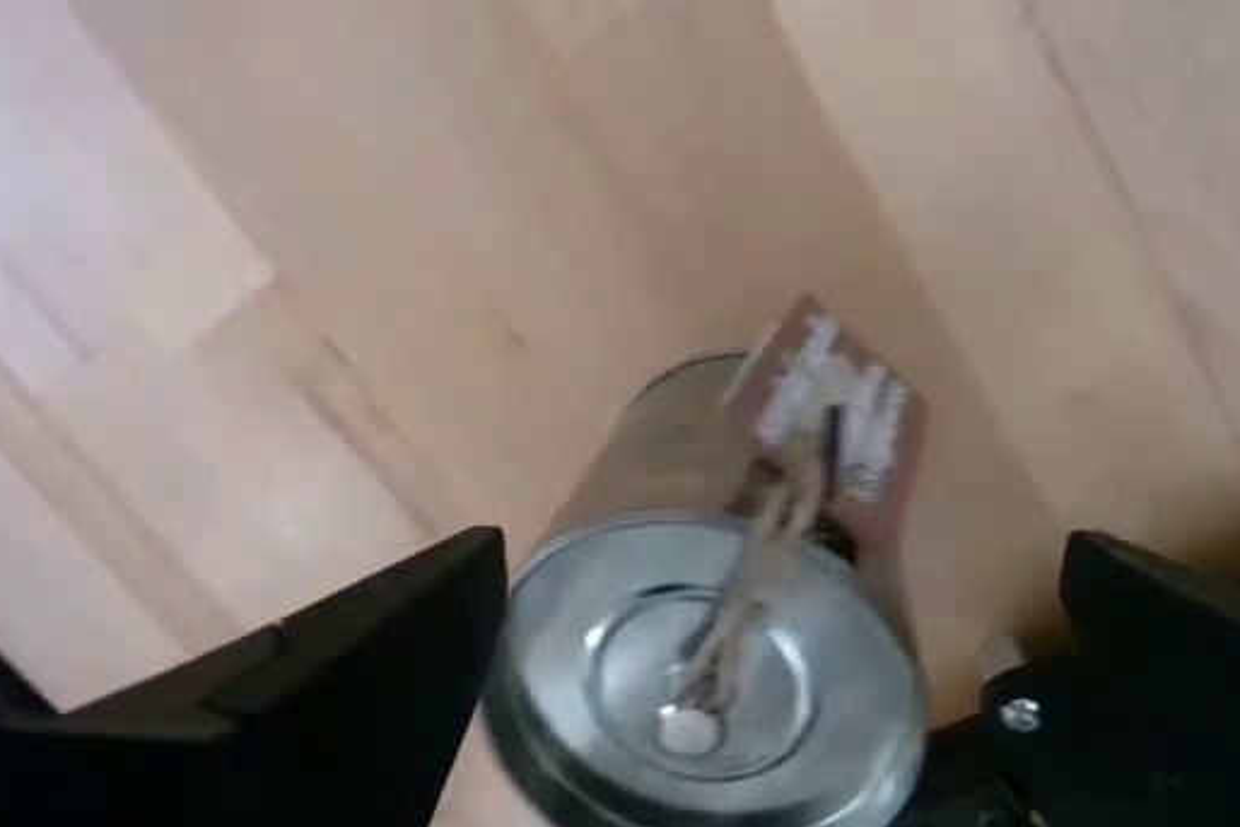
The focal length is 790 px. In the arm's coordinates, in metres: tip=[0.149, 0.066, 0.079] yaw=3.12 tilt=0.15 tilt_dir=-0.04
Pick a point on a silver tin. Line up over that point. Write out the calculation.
Silver tin: at (703, 688)
Where the gripper would land: (799, 544)
Error right in the image ≈ -0.014 m
Error up in the image ≈ -0.027 m
Image right, in the arm's axes = (cos(yaw), sin(yaw)) = (cos(3.12), sin(3.12)) = (-1.000, 0.022)
Image up, in the arm's axes = (-sin(yaw), cos(yaw)) = (-0.022, -1.000)
Move = error right × image right + error up × image up = -0.014 × (-1.000, 0.022) + (-0.027) × (-0.022, -1.000) = (0.015, 0.027) m
Target = tip + move = (0.149, 0.066) + (0.015, 0.027) = (0.164, 0.093) m
Length of the move = √(0.015² + 0.027²) = 0.031 m
Lined up to begin with (within 0.02 m)? 0.031 ≥ 0.02, so no
